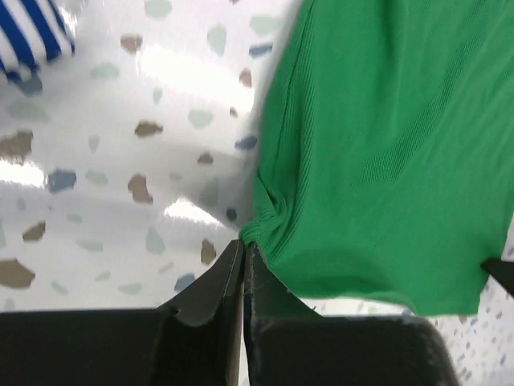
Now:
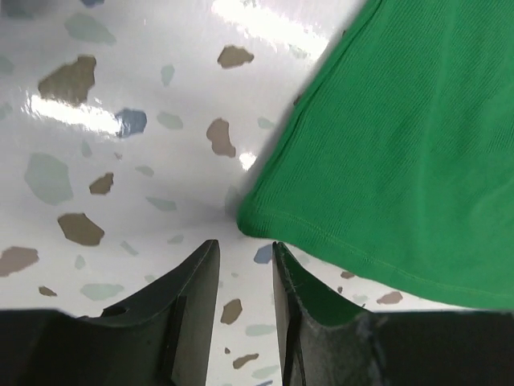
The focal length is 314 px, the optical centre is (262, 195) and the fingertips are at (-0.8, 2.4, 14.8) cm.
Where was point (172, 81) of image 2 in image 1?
[98, 148]
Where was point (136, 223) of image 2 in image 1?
[66, 264]
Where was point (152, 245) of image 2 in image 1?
[81, 284]
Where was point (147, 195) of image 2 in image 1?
[76, 238]
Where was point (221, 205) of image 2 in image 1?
[142, 243]
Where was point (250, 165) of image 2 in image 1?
[166, 208]
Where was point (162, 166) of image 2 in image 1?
[90, 214]
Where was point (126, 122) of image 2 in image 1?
[58, 181]
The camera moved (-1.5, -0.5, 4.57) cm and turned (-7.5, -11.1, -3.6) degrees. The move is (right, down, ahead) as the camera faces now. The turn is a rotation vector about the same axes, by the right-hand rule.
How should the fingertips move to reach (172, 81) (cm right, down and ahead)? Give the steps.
In image 1: (98, 148)
Lens distortion: small
Without the rotation = (98, 148) rotated by (7.5, 11.1, 3.6) degrees = (170, 102)
Shift in y = 102 - 81 = 21 px
Pixels from centre = 102 - 195 = -93 px
Depth = (focal length * move down - pixels from centre * move ahead) / shift = (314 * (-0.5) - (-93) * 4.57) / 21 = (-157 - (-425.01)) / 21 = 268.01 / 21 = 12.8 cm
Right of the camera = (x - centre x) * depth / focal length = (172 - 262) * 12.8 / 314 = -3.7 cm
Down from the camera = (y - centre y) * depth / focal length = (81 - 195) * 12.8 / 314 = -4.6 cm
Offset = (right, down, depth) - fingertips = (-3.7, -4.6, 12.8) - (-0.8, 2.4, 14.8) = (-2.9, -7.0, -2.0) cm
If I closed now, would that point be between the fingertips? no
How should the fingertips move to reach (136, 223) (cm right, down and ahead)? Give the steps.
In image 1: (66, 264)
Lens distortion: small
Without the rotation = (66, 264) rotated by (7.5, 11.1, 3.6) degrees = (142, 208)
Shift in y = 208 - 223 = -15 px
Pixels from centre = 208 - 195 = 13 px
Depth = (focal length * move down - pixels from centre * move ahead) / shift = (314 * (-0.5) - 13 * 4.57) / (-15) = (-157 - 59.41) / (-15) = -216.41 / (-15) = 14.4 cm
Right of the camera = (x - centre x) * depth / focal length = (136 - 262) * 14.4 / 314 = -5.8 cm
Down from the camera = (y - centre y) * depth / focal length = (223 - 195) * 14.4 / 314 = 1.3 cm
Offset = (right, down, depth) - fingertips = (-5.8, 1.3, 14.4) - (-0.8, 2.4, 14.8) = (-5.0, -1.1, -0.4) cm
If I closed now, would that point be between the fingertips? maybe
